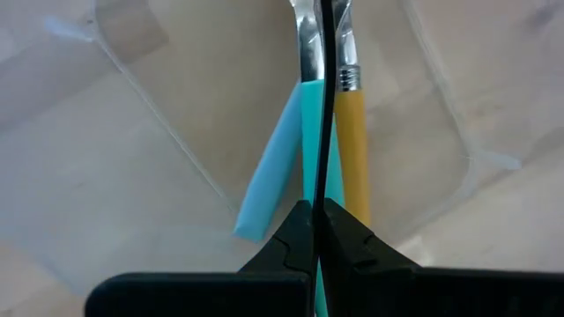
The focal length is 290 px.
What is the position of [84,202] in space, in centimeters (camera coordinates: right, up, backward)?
(-9.1, -1.9, -12.8)

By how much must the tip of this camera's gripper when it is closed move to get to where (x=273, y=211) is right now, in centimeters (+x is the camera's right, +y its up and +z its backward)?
(-1.5, -0.5, -2.4)

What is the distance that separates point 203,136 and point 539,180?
0.189m

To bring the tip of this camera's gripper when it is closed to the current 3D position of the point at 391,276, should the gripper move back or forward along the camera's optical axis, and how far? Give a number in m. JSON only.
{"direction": "back", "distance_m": 0.067}

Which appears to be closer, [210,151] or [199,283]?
[199,283]

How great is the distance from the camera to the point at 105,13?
0.111m

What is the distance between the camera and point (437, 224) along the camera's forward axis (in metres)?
0.161

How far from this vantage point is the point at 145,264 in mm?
140

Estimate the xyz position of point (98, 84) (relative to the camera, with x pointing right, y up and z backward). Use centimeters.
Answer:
(-7.7, 3.1, -11.7)

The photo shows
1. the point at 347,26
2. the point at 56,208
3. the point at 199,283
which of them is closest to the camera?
the point at 199,283

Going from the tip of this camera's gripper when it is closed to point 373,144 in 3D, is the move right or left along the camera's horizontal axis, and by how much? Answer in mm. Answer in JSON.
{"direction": "right", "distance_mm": 33}

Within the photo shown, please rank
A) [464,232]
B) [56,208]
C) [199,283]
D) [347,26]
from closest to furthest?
1. [199,283]
2. [347,26]
3. [56,208]
4. [464,232]

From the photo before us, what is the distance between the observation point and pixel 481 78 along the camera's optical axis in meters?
0.143

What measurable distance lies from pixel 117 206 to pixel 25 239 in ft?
0.143

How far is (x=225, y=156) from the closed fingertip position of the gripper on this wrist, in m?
0.049

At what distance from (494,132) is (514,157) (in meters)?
0.021

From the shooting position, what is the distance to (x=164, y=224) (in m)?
0.136

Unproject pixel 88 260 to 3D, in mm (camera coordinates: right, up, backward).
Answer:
(-94, -47, -135)

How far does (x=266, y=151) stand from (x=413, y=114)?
75 mm

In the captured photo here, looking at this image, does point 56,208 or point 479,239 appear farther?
point 479,239

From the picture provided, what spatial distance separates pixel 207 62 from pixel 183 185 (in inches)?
2.23

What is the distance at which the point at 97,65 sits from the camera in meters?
0.115

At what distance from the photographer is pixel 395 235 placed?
0.158 meters

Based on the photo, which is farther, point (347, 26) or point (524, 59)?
point (524, 59)

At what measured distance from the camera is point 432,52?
0.135 m

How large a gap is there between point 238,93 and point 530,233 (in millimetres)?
192

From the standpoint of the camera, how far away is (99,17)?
0.111 meters
